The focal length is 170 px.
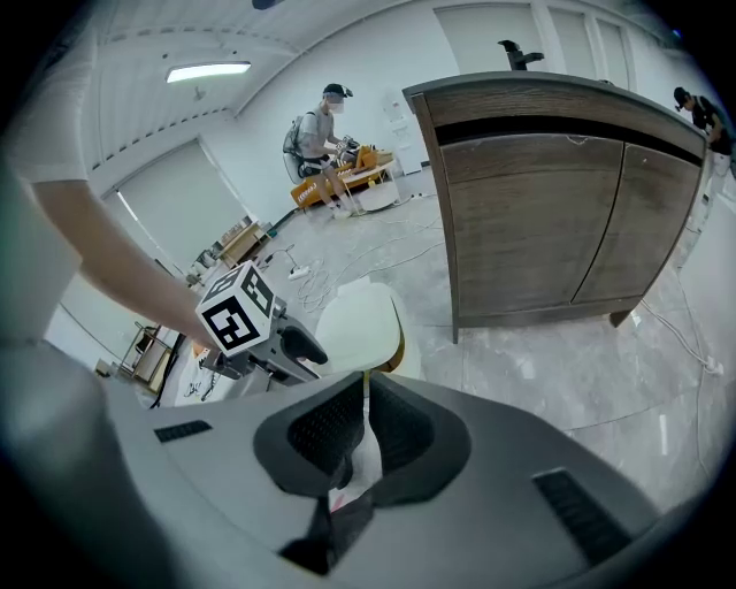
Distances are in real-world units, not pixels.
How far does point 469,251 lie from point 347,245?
51.94 inches

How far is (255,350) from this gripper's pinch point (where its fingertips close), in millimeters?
141

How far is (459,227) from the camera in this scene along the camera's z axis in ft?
0.98

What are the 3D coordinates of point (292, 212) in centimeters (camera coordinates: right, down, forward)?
(-194.0, -194.8, 393.5)

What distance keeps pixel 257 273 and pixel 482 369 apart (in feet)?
2.38

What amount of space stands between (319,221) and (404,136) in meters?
1.82

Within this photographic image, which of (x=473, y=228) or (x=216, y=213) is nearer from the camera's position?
(x=473, y=228)

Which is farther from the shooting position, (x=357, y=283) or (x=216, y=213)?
(x=216, y=213)

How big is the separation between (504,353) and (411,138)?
9.563 feet

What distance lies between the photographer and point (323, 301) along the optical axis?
114.2 centimetres

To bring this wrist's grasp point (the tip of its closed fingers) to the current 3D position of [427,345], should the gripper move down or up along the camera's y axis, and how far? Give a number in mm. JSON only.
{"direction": "down", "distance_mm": 180}

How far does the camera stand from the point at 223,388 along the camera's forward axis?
1.971ft

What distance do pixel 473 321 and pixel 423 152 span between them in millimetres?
3057

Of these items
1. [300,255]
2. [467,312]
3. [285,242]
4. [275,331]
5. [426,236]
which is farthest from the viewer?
[285,242]

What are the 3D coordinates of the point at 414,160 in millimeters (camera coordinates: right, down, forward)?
(688, -2017, 2301)

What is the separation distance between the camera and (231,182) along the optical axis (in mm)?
2629

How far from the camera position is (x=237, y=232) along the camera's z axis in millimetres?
2982

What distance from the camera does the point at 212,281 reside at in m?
2.37

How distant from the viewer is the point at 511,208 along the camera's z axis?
241mm

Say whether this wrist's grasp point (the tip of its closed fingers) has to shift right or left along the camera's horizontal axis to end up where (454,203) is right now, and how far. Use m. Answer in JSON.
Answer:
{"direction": "right", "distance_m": 0.153}

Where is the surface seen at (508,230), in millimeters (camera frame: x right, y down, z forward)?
(265, -114, 272)

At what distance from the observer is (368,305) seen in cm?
40.5

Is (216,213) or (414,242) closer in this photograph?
(414,242)

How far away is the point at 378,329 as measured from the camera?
34.4 centimetres

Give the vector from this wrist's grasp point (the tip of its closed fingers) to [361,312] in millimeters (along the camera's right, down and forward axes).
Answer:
(-13, -2, 289)

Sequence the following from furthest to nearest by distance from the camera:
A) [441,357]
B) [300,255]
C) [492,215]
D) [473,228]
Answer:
[300,255] > [441,357] > [473,228] > [492,215]

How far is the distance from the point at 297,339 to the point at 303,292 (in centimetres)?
113.1
